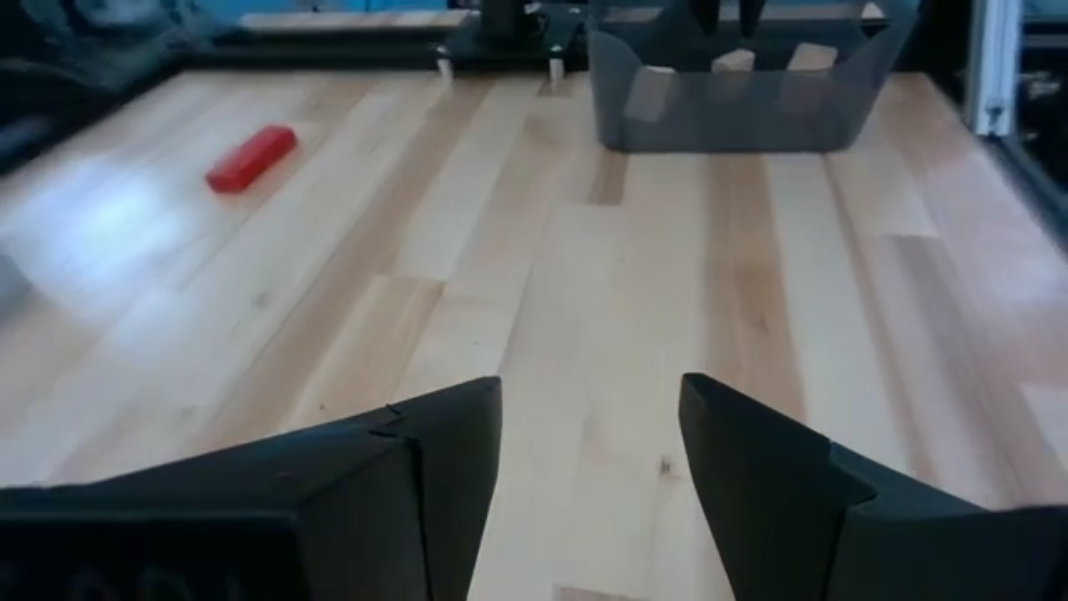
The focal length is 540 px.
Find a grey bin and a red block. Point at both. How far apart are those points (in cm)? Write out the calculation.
Grey bin: at (673, 107), depth ≈ 35.8 cm
Red block: at (236, 172), depth ≈ 38.4 cm
Difference in the image plane ≈ 30.8 cm
Depth difference = 38.4 - 35.8 = 2.6 cm
Total distance = sqrt(difference in the image plane^2 + depth difference^2) = sqrt(30.8^2 + 2.6^2) = 30.9 cm
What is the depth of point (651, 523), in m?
0.20
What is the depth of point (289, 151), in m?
0.43
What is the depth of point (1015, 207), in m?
0.31
